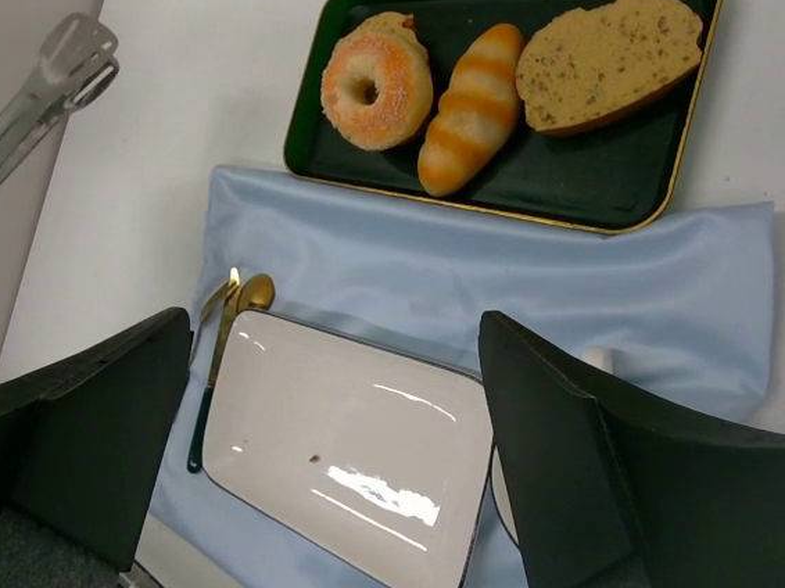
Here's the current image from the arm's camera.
**Question:** Which way would a fan aimed from the brown bread slice at (598, 64) at the round orange-tan bagel at (376, 92) push the air, right or left as seen by the camera?
**Answer:** Left

**Question:** In Hebrew reading order, which of the round orange-tan bagel at (376, 92) or the brown bread slice at (598, 64) would be read first?
**Answer:** The brown bread slice

